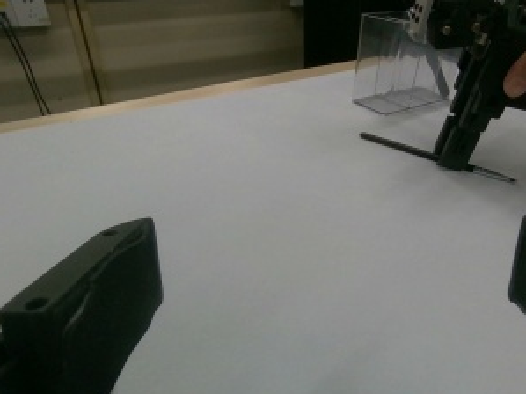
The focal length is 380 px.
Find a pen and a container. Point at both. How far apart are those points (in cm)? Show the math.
Pen: pixel (400, 145), depth ≈ 37.3 cm
Container: pixel (400, 71), depth ≈ 41.9 cm
Gap in the image plane ≈ 9.0 cm
Depth gap = 41.9 - 37.3 = 4.6 cm
Straight-line distance = √(gap in the image plane² + depth gap²) = √(9.0² + 4.6²) = 10.1 cm
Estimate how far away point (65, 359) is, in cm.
6.1
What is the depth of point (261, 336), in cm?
19.2
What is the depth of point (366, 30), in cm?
42.3
